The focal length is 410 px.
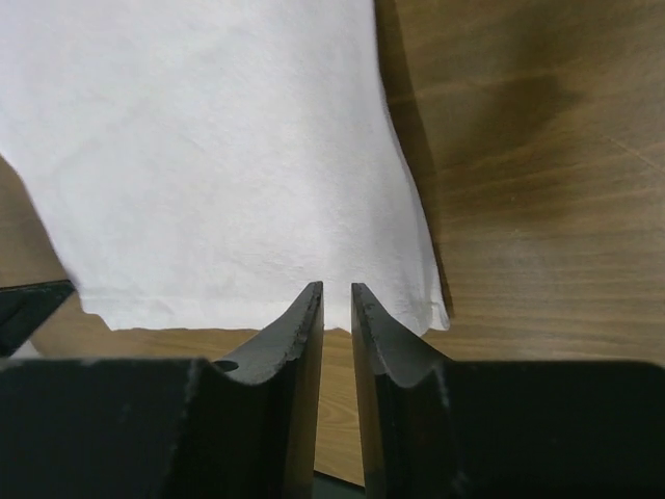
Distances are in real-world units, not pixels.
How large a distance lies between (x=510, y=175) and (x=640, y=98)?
1.91 inches

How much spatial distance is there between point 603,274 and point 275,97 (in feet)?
0.57

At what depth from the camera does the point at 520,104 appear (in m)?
0.15

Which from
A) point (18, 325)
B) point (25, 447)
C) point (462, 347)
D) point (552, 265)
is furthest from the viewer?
point (18, 325)

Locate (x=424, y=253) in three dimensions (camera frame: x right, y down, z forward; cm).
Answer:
(4.4, 0.4, 20.0)

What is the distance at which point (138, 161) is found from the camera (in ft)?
0.93

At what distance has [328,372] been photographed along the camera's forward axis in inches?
10.74

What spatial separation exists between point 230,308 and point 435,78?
214 millimetres

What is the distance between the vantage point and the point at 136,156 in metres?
0.28

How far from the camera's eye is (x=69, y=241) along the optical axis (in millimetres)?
384

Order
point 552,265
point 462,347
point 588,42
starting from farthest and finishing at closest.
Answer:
point 462,347 > point 552,265 > point 588,42

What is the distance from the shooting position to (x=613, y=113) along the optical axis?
0.14 m

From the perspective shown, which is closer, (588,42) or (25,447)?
(25,447)

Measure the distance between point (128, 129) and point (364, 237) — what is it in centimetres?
18.5

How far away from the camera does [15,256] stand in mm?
470

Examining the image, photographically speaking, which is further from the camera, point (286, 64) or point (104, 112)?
point (104, 112)

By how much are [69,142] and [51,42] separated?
0.234 ft

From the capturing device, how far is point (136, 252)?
331 millimetres

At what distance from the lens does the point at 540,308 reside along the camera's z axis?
7.28 inches

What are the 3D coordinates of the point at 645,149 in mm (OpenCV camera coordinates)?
(111, -34, 143)

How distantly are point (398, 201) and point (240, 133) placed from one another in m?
0.10

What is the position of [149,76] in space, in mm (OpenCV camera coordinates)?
(-115, -103, 249)

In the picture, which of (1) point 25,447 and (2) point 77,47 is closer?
(1) point 25,447
